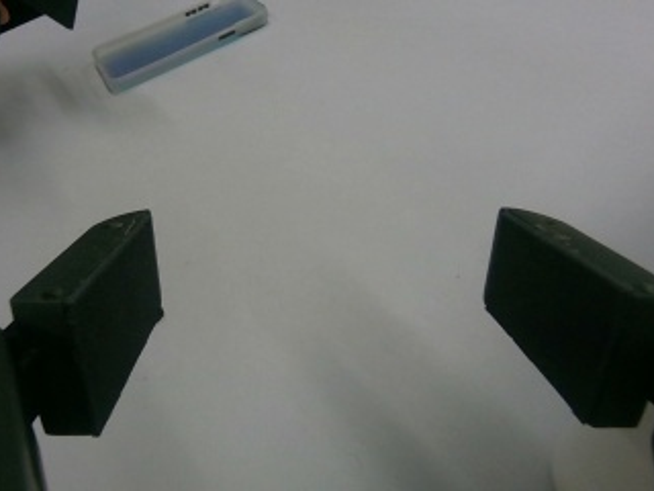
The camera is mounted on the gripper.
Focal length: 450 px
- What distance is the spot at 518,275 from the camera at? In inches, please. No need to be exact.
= 4
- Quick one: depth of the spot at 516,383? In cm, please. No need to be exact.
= 17
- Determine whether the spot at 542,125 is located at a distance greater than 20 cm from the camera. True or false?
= True.
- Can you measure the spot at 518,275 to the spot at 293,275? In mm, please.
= 126
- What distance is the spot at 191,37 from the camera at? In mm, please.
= 375
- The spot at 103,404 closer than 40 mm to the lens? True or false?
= False.
